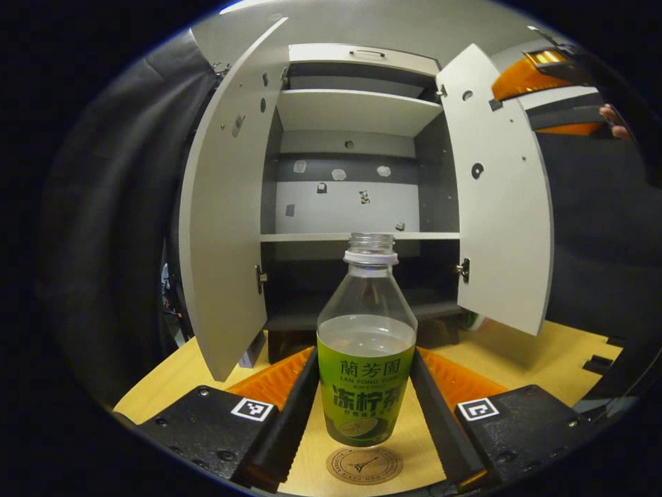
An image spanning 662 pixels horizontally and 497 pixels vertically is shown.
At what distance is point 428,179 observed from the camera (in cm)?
62.1

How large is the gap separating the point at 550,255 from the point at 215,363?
0.478 meters

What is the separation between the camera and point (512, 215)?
0.288m

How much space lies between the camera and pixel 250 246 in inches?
14.47

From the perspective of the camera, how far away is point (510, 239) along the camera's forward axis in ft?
0.968

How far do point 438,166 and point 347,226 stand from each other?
0.348m

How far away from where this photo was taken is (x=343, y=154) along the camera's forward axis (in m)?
0.692

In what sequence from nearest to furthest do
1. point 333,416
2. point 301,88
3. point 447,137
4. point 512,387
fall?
point 333,416 → point 512,387 → point 447,137 → point 301,88

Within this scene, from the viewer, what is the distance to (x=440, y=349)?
1.528 feet

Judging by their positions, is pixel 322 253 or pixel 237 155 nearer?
pixel 237 155

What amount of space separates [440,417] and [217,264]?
10.62 inches

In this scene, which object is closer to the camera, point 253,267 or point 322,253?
point 253,267

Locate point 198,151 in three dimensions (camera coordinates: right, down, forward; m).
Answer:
(-0.143, -0.112, 0.184)

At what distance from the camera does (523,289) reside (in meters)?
0.261

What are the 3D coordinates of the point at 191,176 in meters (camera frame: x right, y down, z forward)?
(-0.144, -0.081, 0.185)

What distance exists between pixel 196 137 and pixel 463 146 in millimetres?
520

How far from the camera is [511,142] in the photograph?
0.255 metres
